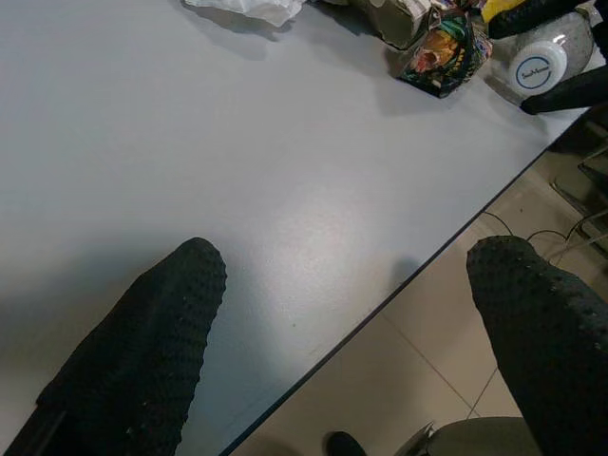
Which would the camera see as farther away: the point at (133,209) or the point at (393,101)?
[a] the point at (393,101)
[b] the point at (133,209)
[a] the point at (393,101)

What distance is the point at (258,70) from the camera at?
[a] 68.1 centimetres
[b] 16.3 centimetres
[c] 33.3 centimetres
[b] 16.3 centimetres

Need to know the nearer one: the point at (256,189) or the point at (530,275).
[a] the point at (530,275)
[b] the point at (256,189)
[a] the point at (530,275)

